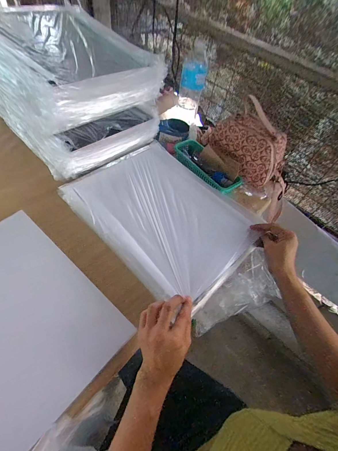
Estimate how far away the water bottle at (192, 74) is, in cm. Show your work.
Edges: (199, 39), (188, 109)
True size ≈ 23.5 cm
Size in the image = √((199 − 188)² + (109 − 39)²) = 71 px
Focal length ≈ 220 px
Depth = focal length × true size ÷ size in the image = 220 × 23.5 ÷ 71 = 72.8 cm
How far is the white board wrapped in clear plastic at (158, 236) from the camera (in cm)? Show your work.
Edges: (72, 181), (200, 308)
True size ≈ 41.1 cm
Size in the image = √((200 − 72)² + (308 − 181)²) = 180 px
Depth = focal length × true size ÷ size in the image = 220 × 41.1 ÷ 180 = 50.2 cm
